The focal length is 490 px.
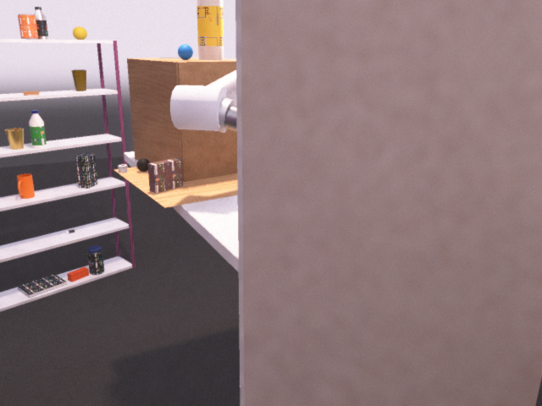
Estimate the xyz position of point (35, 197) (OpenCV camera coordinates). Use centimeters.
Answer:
(-118.9, -2.8, 246.3)

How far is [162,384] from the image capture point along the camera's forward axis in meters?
1.905

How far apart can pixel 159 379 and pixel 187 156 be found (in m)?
1.038

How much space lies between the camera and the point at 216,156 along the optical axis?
139.7cm

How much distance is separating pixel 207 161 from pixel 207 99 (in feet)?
0.977

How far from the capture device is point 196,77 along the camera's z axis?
4.254 ft

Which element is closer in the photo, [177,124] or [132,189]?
[177,124]

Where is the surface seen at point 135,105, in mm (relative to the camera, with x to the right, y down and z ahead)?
(-427, -307, 1535)

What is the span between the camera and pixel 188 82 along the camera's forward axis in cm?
128.7

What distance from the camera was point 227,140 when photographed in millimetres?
1405

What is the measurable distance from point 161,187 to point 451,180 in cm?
70.3

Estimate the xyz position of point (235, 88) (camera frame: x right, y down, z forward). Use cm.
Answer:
(-8.7, -27.9, 118.6)

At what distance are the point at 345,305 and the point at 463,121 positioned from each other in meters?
0.439

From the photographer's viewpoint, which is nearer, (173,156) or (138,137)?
(173,156)

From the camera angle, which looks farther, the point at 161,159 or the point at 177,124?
the point at 161,159

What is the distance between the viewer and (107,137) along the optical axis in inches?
105.33

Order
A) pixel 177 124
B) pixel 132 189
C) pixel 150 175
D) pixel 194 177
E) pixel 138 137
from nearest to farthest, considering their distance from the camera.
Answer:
pixel 177 124 < pixel 150 175 < pixel 194 177 < pixel 138 137 < pixel 132 189

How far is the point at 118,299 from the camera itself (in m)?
2.529

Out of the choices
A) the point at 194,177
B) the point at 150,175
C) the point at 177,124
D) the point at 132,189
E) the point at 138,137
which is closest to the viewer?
the point at 177,124

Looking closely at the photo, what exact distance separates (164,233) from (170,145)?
83.49 inches

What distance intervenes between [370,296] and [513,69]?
553 millimetres

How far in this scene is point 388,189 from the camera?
3.080 feet

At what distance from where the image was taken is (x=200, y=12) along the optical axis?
1.417 meters
